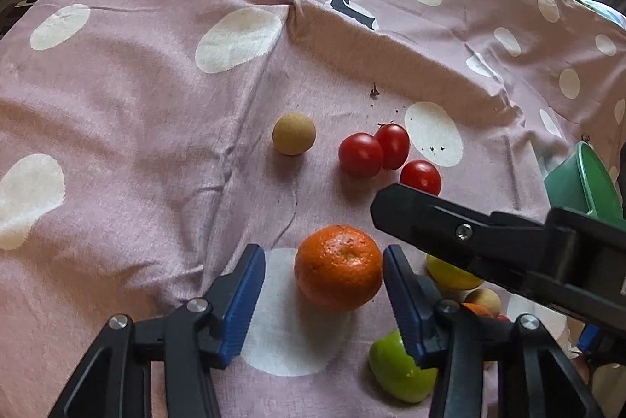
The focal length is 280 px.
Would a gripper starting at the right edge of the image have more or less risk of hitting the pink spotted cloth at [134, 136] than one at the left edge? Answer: less
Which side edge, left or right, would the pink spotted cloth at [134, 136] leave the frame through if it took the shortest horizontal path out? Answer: left
